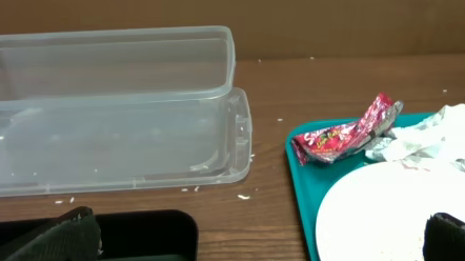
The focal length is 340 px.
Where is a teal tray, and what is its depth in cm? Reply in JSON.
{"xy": [315, 177], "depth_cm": 34.7}
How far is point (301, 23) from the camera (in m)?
0.590
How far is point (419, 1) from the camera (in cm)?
58.2
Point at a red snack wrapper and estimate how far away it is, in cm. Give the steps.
Position in the image: (326, 145)
Opposite edges: (297, 158), (402, 105)
Apparent span = √((402 - 297)² + (158 - 105)²) = 118 px
True span ≈ 13.5 cm
Distance from the camera = focal length × true span / apparent span = 340 × 13.5 / 118 = 38.9 cm
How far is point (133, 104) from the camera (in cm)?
28.0
